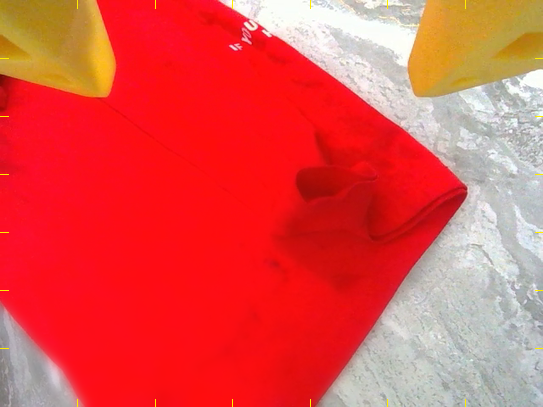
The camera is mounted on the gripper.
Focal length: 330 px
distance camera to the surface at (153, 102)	25.4 cm
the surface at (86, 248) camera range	27.6 cm
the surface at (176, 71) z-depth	24.5 cm
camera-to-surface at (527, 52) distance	7.1 cm
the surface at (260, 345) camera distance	21.0 cm
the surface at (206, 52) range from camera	23.5 cm
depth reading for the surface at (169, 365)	23.7 cm
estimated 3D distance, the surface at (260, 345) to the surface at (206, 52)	20.3 cm
